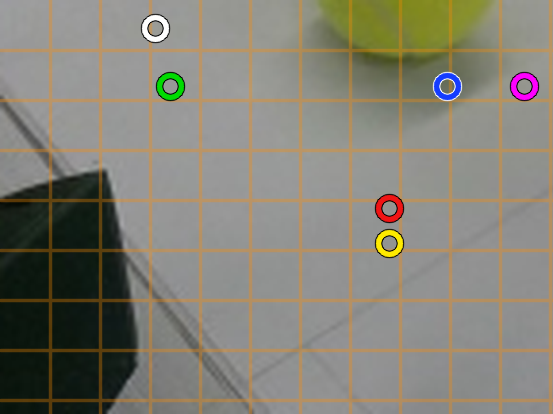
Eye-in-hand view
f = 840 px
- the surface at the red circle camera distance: 26 centimeters.
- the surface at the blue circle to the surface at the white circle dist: 11 centimeters.
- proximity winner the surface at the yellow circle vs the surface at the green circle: The surface at the yellow circle.
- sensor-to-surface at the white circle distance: 33 centimeters.
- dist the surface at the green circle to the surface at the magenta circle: 12 centimeters.
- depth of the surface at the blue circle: 30 centimeters.
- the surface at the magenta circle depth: 30 centimeters.
